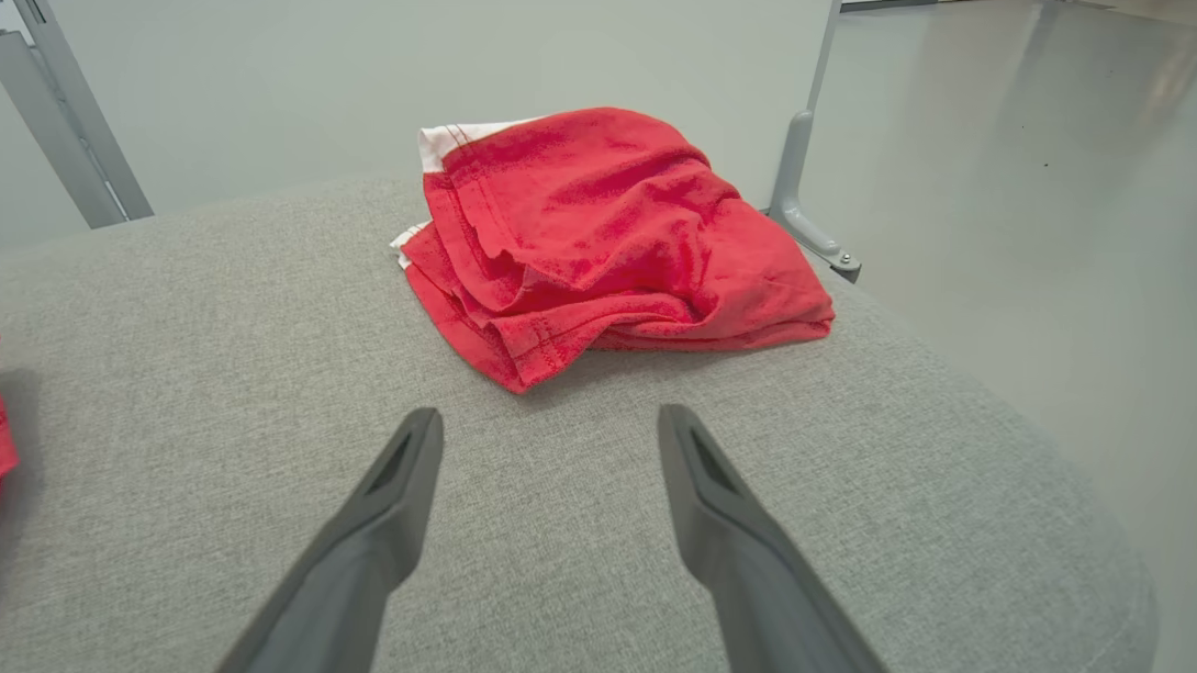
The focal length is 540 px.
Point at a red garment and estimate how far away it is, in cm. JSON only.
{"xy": [596, 247], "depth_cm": 22.6}
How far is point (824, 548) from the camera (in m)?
0.177
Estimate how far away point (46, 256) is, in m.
0.333
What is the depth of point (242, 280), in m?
0.289
